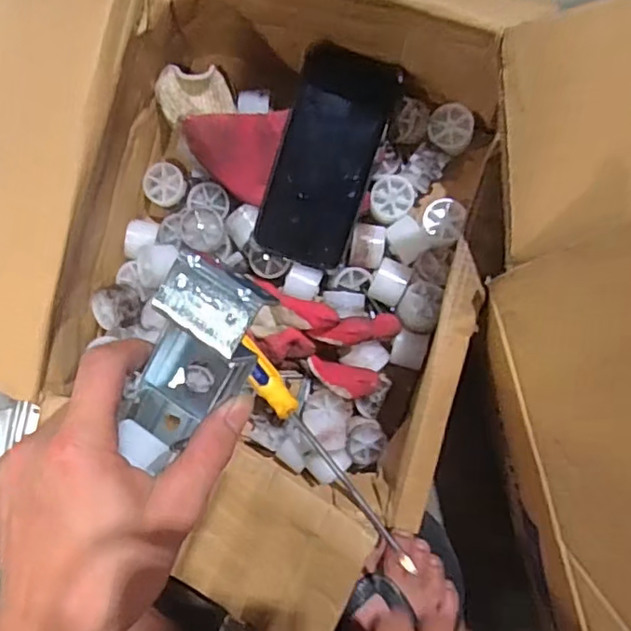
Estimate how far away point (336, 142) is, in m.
0.462
